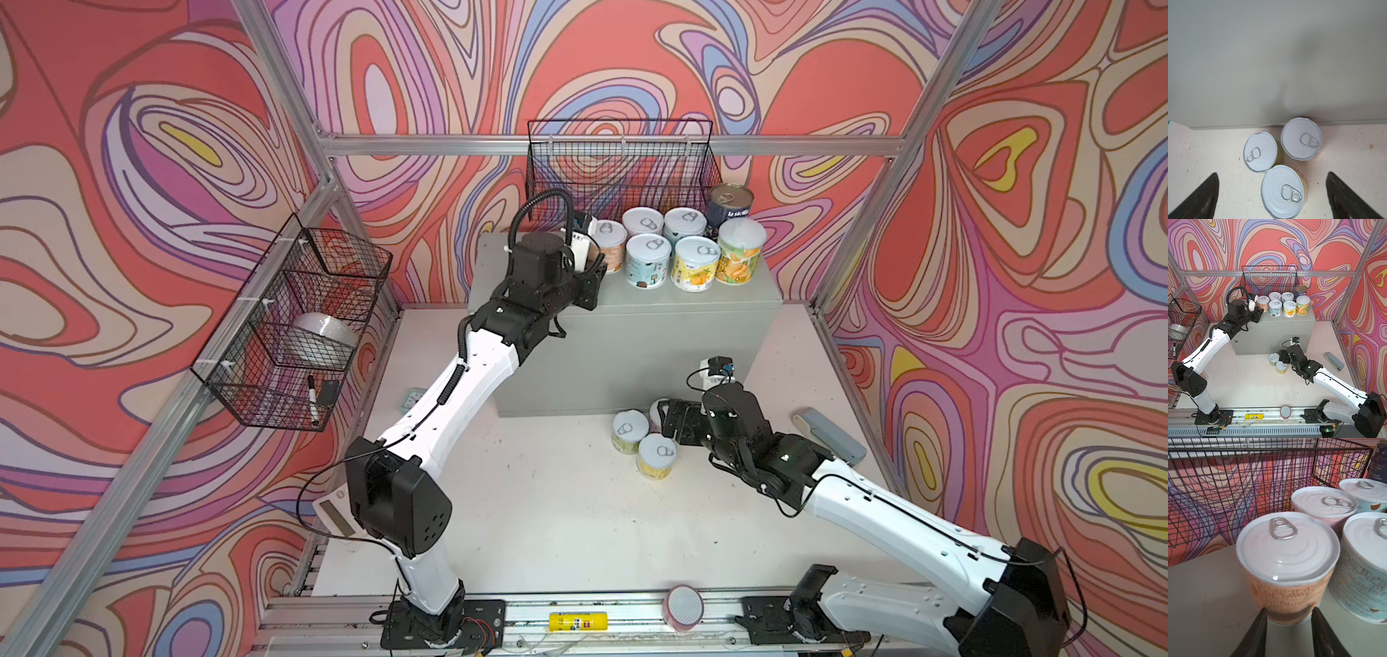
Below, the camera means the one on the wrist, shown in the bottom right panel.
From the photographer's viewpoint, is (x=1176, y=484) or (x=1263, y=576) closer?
(x=1263, y=576)

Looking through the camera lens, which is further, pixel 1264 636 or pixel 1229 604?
pixel 1229 604

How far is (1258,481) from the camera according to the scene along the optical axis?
13.31 inches

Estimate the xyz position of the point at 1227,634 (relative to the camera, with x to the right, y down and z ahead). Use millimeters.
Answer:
(-40, 67, 107)

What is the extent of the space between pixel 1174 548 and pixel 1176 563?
0.153ft

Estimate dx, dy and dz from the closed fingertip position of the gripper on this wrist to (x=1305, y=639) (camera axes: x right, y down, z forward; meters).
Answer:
(0.015, 0.021, 0.005)

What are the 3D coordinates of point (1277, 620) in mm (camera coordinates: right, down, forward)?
(1, 55, 101)

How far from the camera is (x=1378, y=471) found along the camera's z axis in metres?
0.17

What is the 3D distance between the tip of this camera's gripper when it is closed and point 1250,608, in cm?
4.2

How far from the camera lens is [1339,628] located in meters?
0.10

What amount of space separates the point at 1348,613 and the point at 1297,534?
86 millimetres

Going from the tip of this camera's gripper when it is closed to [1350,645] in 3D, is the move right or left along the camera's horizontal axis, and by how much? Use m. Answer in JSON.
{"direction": "right", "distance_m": 0.050}

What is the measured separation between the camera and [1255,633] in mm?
72

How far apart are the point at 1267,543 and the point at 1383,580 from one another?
8.0cm

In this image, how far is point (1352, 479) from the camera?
7.07 inches

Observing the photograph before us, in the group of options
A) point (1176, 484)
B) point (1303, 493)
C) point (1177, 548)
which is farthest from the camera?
point (1177, 548)

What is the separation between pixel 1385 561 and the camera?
74mm

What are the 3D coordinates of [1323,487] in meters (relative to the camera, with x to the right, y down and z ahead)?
(0.063, -0.076, 0.161)

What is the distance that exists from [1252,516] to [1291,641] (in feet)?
1.12

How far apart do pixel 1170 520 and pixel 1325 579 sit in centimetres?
36.9

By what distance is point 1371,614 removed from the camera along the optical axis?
0.10 m

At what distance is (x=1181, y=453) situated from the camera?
21.7 cm

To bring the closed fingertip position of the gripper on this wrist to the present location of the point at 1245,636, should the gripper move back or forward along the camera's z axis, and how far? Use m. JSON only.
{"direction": "back", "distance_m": 0.023}

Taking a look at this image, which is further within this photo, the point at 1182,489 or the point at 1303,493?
the point at 1182,489

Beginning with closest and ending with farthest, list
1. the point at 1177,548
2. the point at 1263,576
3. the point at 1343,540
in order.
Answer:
the point at 1263,576 → the point at 1343,540 → the point at 1177,548

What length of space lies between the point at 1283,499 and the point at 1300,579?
36.9cm

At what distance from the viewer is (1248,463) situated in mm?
306
